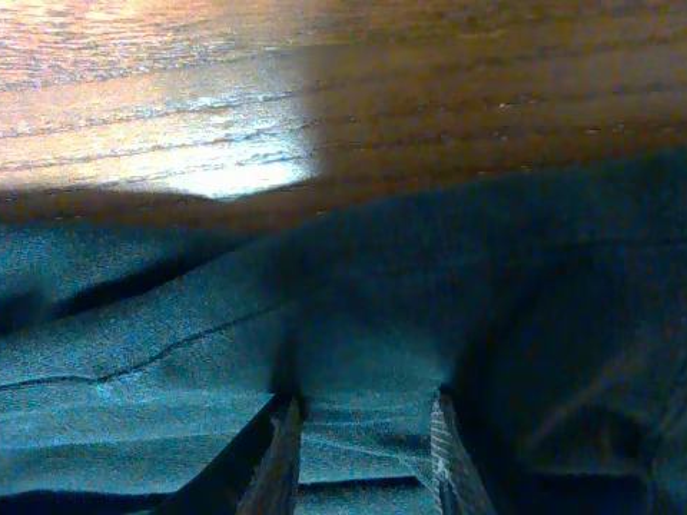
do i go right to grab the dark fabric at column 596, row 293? Yes
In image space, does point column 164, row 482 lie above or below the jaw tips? Below
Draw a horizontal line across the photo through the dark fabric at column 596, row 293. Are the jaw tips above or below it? Below
